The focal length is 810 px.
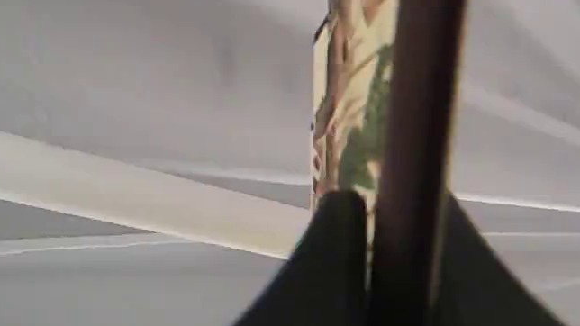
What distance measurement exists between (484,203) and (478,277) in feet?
3.974

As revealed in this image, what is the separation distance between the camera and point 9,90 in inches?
47.09

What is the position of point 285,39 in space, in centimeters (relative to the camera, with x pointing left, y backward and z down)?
(0.7, -122.9, -18.7)

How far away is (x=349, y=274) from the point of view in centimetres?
9.3

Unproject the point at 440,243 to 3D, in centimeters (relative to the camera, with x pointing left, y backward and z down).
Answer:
(-1.8, -9.8, 1.0)

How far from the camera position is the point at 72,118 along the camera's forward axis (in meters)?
1.213

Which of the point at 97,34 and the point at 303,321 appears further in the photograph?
the point at 97,34

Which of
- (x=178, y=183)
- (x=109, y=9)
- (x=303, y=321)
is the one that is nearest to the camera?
(x=303, y=321)

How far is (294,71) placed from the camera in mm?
1238

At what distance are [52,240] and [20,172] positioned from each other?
0.868m

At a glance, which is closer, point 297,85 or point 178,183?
point 178,183

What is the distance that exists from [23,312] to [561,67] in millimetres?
882

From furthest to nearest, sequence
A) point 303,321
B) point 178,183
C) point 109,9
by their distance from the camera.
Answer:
point 109,9 → point 178,183 → point 303,321

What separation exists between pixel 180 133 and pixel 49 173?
0.826 metres

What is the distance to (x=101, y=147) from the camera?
122.5 cm

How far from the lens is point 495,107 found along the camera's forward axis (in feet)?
4.044

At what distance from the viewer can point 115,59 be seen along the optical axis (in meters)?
1.209

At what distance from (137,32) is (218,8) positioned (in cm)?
12.2

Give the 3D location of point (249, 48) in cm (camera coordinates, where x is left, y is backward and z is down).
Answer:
(6.3, -122.8, -17.3)

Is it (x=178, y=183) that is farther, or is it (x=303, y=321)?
(x=178, y=183)

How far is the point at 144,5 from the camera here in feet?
3.939

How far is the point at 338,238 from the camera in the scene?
0.332 feet

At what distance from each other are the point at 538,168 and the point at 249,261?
470mm
